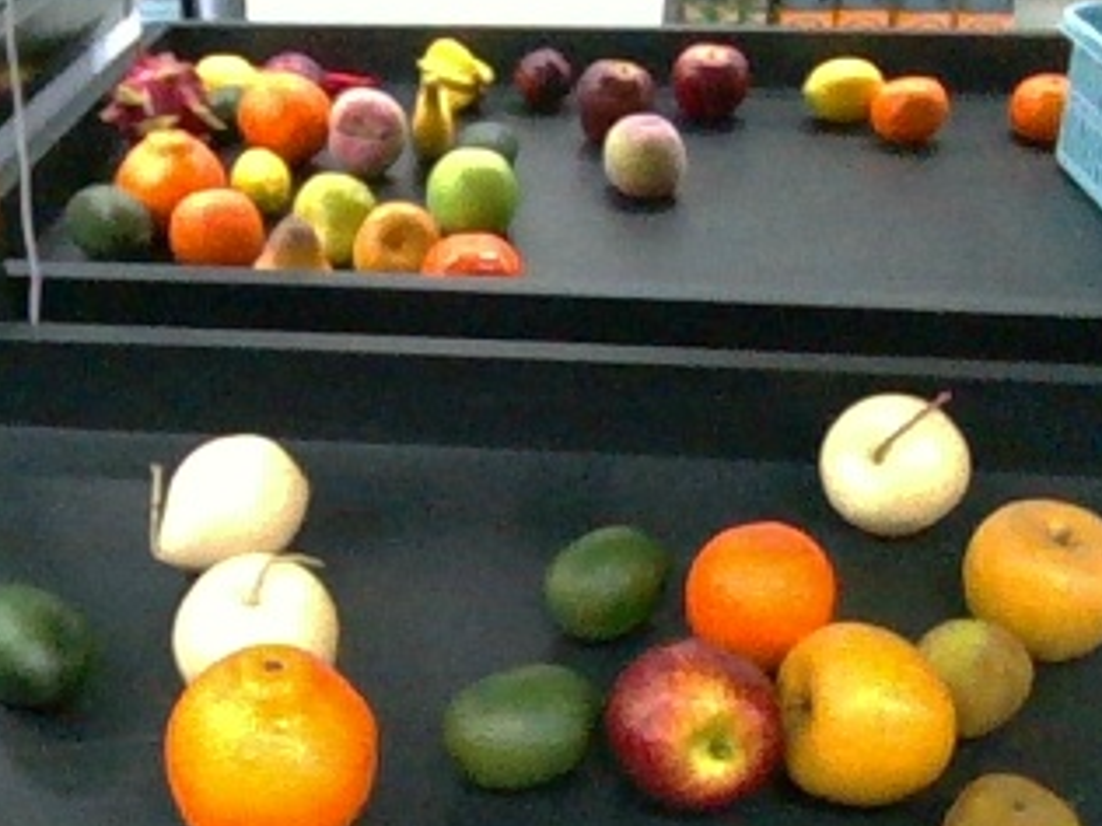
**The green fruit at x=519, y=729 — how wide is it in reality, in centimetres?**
5.6 centimetres

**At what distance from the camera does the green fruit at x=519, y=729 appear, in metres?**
0.656 metres

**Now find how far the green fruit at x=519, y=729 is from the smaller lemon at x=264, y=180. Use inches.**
31.6 inches

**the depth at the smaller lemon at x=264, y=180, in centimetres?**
132.6 centimetres

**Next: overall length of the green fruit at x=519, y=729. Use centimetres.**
7.9 centimetres

